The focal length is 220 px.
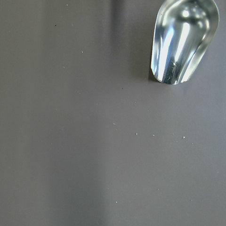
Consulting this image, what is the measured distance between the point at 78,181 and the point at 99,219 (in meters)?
0.07

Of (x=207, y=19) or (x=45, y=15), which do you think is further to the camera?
(x=45, y=15)

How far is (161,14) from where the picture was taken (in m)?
0.36

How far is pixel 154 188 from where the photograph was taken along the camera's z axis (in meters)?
0.37

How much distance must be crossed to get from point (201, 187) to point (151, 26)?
29.2cm

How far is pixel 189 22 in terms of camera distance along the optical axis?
0.37 m

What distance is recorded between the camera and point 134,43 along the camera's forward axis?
0.39 metres

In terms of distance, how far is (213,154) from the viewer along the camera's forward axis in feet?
1.24

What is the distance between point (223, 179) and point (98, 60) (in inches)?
11.65

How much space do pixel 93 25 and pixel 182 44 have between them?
158 millimetres

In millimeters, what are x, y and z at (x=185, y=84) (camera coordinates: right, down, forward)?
(126, -51, 384)

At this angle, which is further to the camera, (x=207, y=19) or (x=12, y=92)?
(x=12, y=92)

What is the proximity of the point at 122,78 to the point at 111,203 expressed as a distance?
218mm

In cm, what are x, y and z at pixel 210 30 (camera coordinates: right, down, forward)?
(15.8, -13.3, 35.8)

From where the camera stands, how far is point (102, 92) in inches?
15.14

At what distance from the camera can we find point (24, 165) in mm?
378

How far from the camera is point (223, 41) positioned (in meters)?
0.39

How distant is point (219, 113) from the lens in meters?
0.38

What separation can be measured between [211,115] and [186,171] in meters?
0.10

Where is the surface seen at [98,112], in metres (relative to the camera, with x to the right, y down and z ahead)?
(-0.025, -0.001, 0.382)
